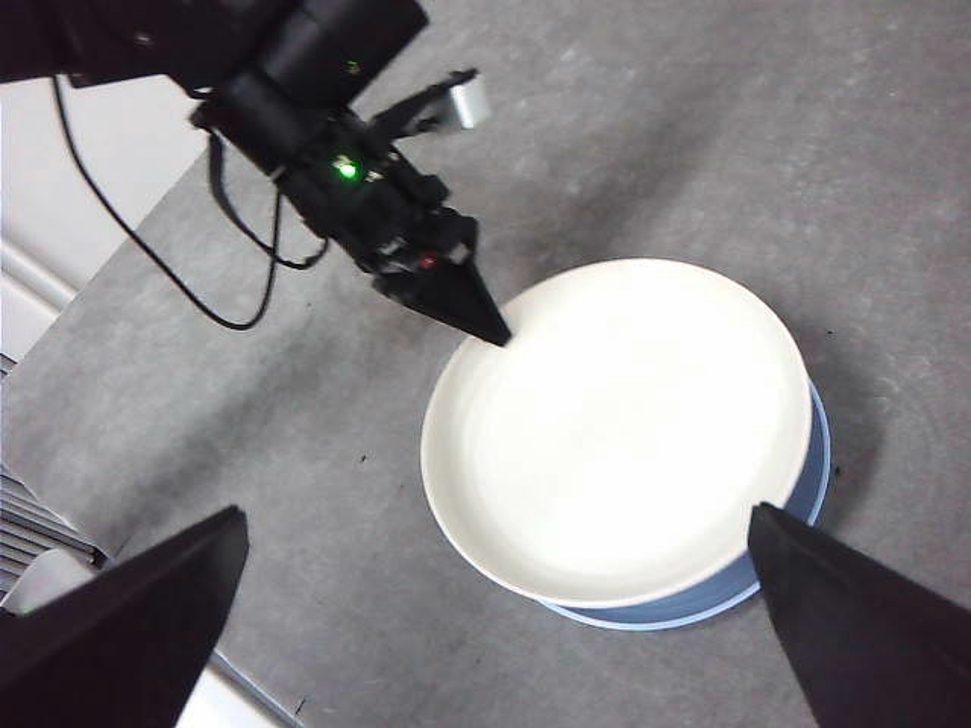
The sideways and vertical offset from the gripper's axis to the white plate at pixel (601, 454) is 2.2 inches to the right and 4.4 inches down.
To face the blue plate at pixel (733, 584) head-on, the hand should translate 4.5 inches to the right and 5.9 inches down.
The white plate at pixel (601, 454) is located 10.2 inches from the end effector's fingertips.
